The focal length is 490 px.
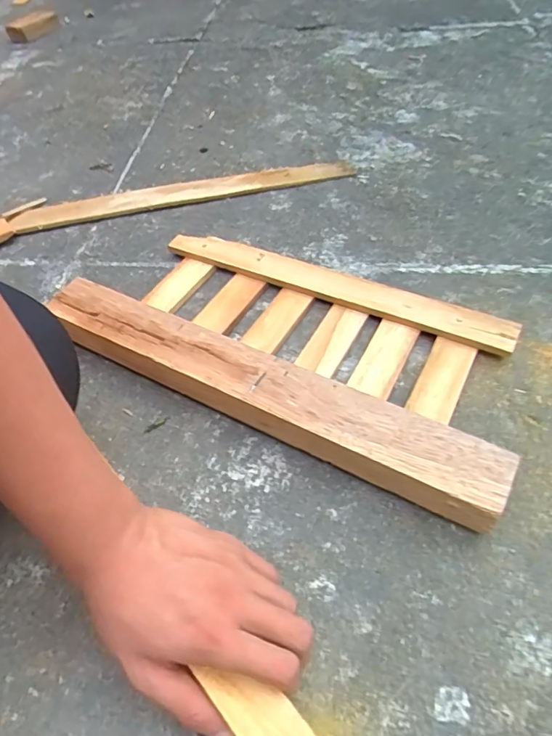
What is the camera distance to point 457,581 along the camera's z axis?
0.356 m

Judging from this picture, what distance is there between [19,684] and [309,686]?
0.193 m

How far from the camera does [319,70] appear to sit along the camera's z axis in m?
1.048

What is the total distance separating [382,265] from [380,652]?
1.358 feet

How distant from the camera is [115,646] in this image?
28.0 centimetres

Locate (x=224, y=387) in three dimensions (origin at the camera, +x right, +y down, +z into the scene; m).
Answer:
(-0.043, 0.016, 0.414)

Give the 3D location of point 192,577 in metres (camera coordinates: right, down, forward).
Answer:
(-0.049, 0.123, 0.288)

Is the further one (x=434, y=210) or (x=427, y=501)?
(x=434, y=210)

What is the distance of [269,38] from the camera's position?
1213 mm

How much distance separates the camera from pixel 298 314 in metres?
0.530

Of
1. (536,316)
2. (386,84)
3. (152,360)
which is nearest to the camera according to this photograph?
(152,360)

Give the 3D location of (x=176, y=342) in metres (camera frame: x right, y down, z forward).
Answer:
(-0.091, -0.023, 0.448)

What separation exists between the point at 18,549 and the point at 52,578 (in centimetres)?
4.1

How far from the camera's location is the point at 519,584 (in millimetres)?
354

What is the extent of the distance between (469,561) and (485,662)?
0.214ft

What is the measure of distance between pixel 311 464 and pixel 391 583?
111mm

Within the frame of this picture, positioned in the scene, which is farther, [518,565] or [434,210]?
[434,210]

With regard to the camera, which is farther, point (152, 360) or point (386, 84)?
point (386, 84)

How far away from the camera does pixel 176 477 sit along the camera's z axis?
41.6 centimetres

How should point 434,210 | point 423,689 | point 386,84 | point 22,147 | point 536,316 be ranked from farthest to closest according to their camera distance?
point 386,84
point 22,147
point 434,210
point 536,316
point 423,689

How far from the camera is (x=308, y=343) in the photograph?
0.498 meters

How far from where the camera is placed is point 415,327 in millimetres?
502

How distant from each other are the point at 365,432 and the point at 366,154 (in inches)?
22.05
